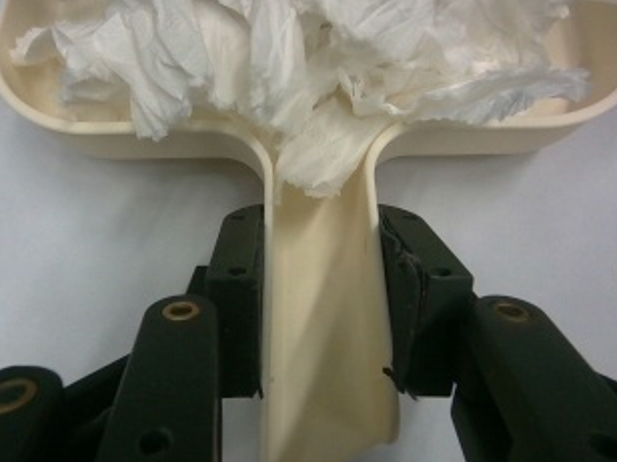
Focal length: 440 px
Prompt: Distance from the point at (415, 449) to the dustpan near (325, 289)? Round it.
Response: about 2 inches

Prompt: What's the z-distance of the dustpan near (325, 289) from the camera? Round it.
Response: about 4 inches

Prompt: how far is the point at (313, 39) from the point at (483, 421) in real life
Round it.
Response: about 3 inches

